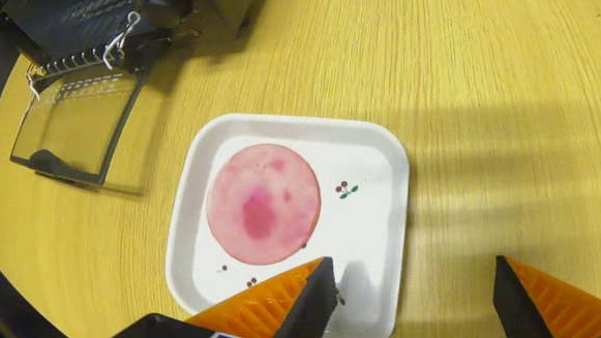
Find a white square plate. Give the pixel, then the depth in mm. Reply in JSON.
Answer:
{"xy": [363, 164], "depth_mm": 196}

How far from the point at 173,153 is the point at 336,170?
0.474ft

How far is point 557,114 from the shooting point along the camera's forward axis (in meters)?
0.16

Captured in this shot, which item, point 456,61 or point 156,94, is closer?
point 456,61

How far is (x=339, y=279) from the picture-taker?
0.18 meters

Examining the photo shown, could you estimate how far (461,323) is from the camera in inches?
5.56

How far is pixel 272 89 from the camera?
249mm

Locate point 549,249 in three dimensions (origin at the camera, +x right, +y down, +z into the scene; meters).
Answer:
(0.126, 0.056, 0.136)

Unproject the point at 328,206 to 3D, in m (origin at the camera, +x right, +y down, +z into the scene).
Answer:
(0.015, 0.025, 0.194)

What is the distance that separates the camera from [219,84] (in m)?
0.27

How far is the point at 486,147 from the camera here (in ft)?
0.56

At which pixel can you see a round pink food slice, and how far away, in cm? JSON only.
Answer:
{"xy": [263, 203], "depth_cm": 20.8}

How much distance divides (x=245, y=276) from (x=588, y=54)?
301 mm

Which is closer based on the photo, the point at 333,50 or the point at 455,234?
the point at 455,234

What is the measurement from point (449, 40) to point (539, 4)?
0.330 feet

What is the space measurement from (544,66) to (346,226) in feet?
0.60

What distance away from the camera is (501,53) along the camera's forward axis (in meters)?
0.19

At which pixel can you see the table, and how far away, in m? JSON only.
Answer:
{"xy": [518, 92], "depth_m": 0.176}

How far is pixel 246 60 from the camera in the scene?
27.4 centimetres

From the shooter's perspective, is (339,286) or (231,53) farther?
(231,53)
